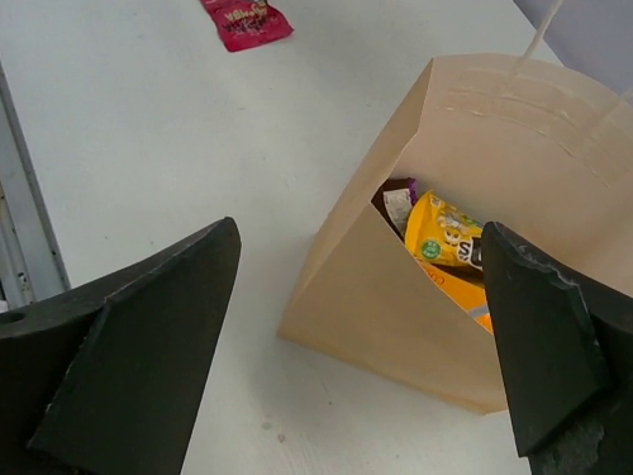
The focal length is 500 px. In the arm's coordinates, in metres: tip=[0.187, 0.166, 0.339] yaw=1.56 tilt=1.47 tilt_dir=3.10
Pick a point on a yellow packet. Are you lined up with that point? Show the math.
Yellow packet: pixel (443, 237)
Going straight down, the gripper lands at: (249, 402)
Error right in the picture ≈ 0.125 m
Error up in the picture ≈ 0.113 m
Picture right, in the arm's axes = (cos(yaw), sin(yaw)) = (cos(1.56), sin(1.56)) = (0.011, 1.000)
Picture up, in the arm's axes = (-sin(yaw), cos(yaw)) = (-1.000, 0.011)
Move = error right · picture right + error up · picture up = 0.125 · (0.011, 1.000) + 0.113 · (-1.000, 0.011) = (-0.112, 0.126) m
Goal = tip + move = (0.187, 0.166) + (-0.112, 0.126) = (0.075, 0.292) m
Length of the move = √((-0.112)² + 0.126²) = 0.169 m
Lined up (within 0.02 m)? 0.169 ≥ 0.02, so no
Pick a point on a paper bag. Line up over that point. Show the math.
Paper bag: pixel (522, 139)
Going straight down, the gripper lands at: (249, 402)
Error right in the picture ≈ 0.156 m
Error up in the picture ≈ 0.163 m
Picture right, in the arm's axes = (cos(yaw), sin(yaw)) = (cos(1.56), sin(1.56)) = (0.011, 1.000)
Picture up, in the arm's axes = (-sin(yaw), cos(yaw)) = (-1.000, 0.011)
Move = error right · picture right + error up · picture up = 0.156 · (0.011, 1.000) + 0.163 · (-1.000, 0.011) = (-0.161, 0.158) m
Goal = tip + move = (0.187, 0.166) + (-0.161, 0.158) = (0.026, 0.324) m
Length of the move = √((-0.161)² + 0.158²) = 0.226 m
Lined up already (within 0.02 m)? 0.226 ≥ 0.02, so no
